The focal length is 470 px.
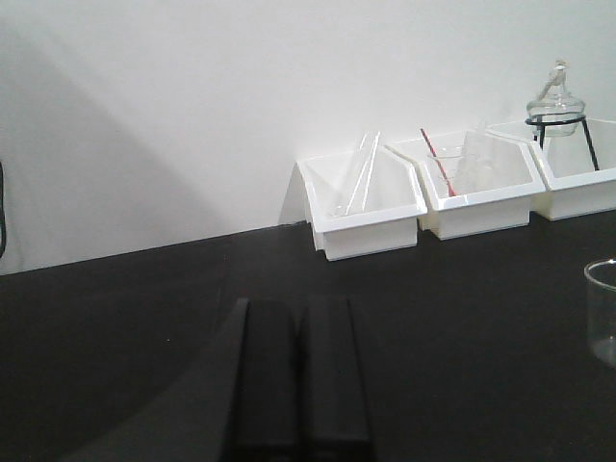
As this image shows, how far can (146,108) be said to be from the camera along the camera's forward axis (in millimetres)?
785

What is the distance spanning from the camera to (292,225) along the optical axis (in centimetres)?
83.9

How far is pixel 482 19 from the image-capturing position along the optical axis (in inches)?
31.76

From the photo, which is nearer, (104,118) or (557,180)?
(557,180)

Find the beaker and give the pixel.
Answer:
(601, 309)

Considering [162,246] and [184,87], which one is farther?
[162,246]

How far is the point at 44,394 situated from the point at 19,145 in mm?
468

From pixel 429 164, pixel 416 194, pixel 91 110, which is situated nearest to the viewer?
pixel 416 194

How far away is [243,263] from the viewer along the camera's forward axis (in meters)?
0.709

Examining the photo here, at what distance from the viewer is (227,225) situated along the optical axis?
0.853 m

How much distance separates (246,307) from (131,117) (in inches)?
29.30

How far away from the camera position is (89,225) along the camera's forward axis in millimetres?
830

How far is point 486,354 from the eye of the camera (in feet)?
1.364

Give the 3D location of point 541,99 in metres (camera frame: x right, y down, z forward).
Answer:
(0.359, -0.163, 0.708)

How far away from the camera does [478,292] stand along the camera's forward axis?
1.704 ft

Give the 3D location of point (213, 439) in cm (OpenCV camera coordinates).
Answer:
(-1.2, 3.2, 6.6)

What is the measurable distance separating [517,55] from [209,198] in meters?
0.590

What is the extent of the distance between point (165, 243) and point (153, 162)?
0.148 meters
